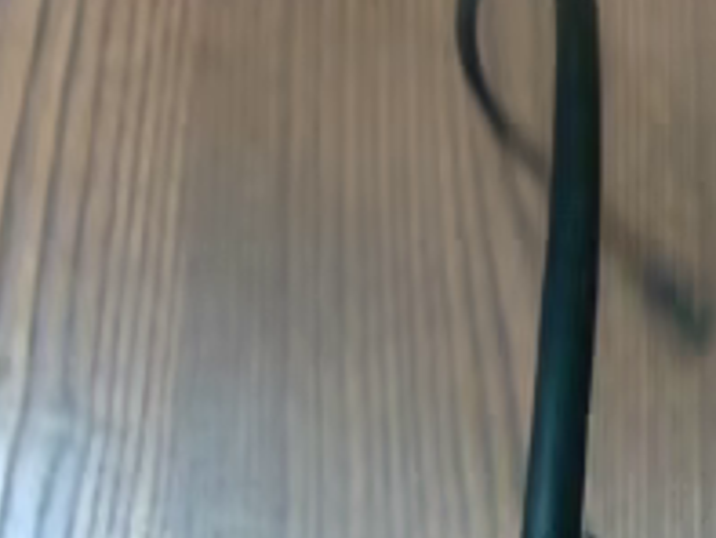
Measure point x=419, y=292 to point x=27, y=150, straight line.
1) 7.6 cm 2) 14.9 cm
2)
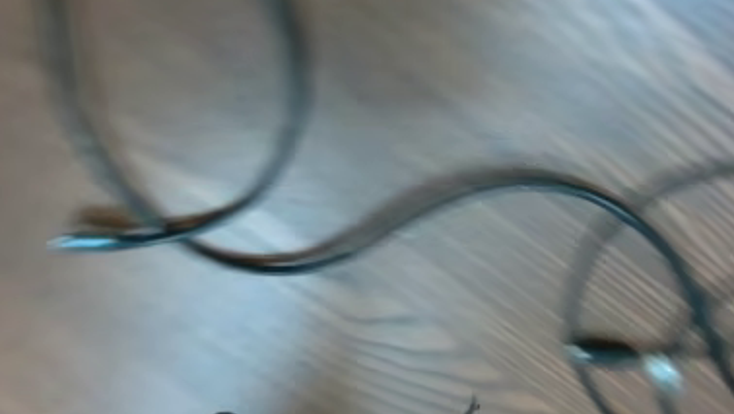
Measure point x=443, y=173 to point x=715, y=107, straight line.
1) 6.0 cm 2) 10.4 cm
2)
